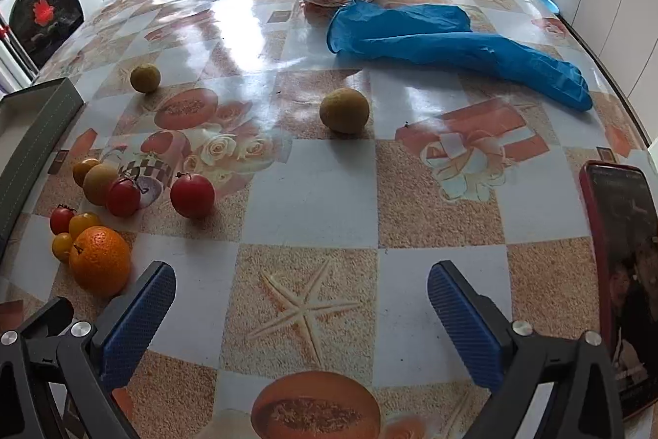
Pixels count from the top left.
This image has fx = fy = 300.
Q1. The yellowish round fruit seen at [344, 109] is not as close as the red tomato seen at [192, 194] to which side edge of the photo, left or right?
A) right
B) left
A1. B

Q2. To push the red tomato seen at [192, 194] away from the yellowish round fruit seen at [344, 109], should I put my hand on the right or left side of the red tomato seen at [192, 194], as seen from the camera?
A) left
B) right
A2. B

